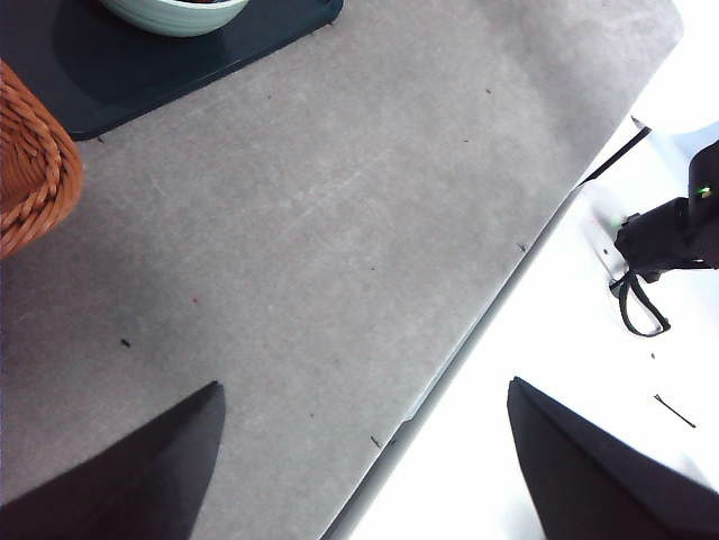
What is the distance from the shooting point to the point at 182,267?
0.985 feet

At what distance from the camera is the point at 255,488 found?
0.920 feet

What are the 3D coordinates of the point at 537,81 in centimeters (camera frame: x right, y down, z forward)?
(17.7, -19.7, 53.5)

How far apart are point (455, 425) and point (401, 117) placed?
247 millimetres

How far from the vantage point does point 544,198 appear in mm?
478

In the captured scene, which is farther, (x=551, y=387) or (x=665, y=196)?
(x=665, y=196)

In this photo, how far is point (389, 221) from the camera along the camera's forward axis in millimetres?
383

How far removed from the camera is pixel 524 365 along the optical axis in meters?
0.396

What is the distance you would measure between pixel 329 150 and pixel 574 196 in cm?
26.0

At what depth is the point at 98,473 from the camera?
0.082 m

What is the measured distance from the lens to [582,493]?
0.087 metres

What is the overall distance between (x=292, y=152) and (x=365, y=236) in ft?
0.260

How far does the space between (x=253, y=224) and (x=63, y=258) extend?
0.107 meters

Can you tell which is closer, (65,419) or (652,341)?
(65,419)

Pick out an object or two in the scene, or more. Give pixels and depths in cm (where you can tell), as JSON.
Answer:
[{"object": "wicker basket", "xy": [27, 169], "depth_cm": 23.3}, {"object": "bowl", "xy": [174, 11]}]

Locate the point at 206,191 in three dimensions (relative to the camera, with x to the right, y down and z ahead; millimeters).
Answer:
(-102, -50, 323)

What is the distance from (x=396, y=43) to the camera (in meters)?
0.452

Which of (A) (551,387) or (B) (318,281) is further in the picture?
(A) (551,387)
